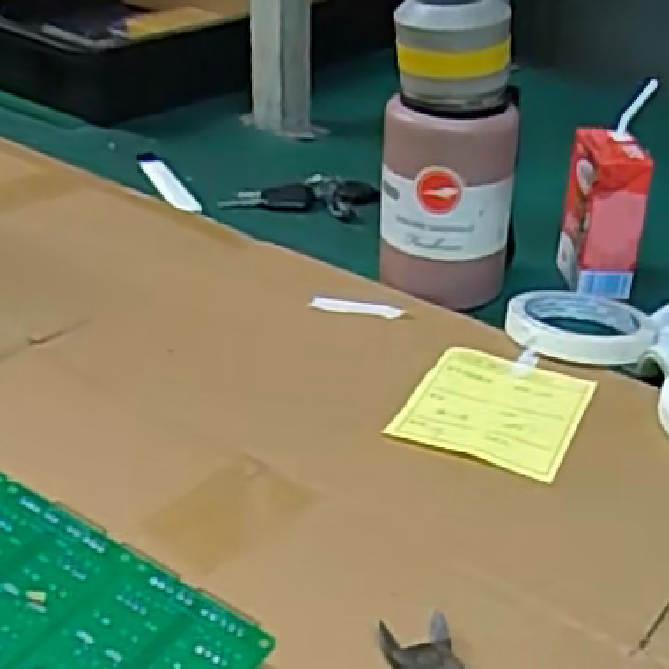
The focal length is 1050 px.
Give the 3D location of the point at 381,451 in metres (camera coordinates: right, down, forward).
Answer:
(0.026, 0.062, 0.558)

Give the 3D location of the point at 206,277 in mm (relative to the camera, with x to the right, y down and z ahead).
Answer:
(-85, -39, 730)

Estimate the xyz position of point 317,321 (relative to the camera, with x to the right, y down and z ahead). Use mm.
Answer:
(-9, -9, 686)

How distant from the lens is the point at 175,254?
759 mm

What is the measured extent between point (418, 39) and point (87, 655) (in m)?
0.399

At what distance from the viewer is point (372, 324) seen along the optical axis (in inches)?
26.81

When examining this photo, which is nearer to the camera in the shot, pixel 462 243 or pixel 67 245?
pixel 462 243

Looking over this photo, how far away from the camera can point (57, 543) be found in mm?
442

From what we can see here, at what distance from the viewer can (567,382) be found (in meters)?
0.617

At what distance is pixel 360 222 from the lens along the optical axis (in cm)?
83.1

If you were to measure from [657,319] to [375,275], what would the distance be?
19.8 centimetres

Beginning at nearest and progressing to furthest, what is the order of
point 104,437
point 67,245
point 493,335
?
point 104,437, point 493,335, point 67,245

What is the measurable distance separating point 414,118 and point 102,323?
0.234 metres

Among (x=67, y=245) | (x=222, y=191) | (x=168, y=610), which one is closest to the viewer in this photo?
(x=168, y=610)

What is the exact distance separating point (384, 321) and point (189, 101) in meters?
0.475

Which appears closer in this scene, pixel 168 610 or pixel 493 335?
pixel 168 610

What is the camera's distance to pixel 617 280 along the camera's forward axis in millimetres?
724

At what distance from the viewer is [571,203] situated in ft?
2.457

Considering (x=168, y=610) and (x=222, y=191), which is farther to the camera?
(x=222, y=191)

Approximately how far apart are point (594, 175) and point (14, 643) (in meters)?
0.488

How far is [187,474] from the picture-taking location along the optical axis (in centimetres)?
54.3

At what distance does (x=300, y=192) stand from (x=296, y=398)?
11.52 inches

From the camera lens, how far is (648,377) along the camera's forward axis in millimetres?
628
